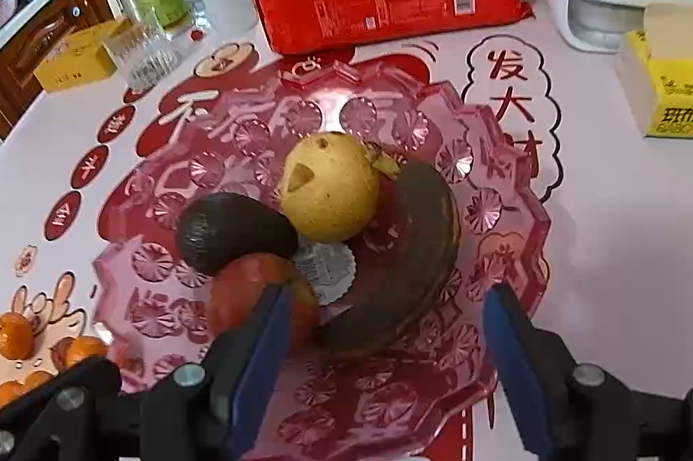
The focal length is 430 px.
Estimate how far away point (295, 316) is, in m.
0.213
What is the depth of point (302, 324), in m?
0.215
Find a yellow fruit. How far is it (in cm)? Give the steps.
Pixel: (329, 183)
Opposite edges: (329, 132), (329, 241)
Size in pixels = 241 - 132 = 109 px
Physical size ≈ 6.8 cm
Distance from the camera = focal length × physical size / size in pixels = 430 × 6.8 / 109 = 26.8 cm
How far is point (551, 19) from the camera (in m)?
0.444
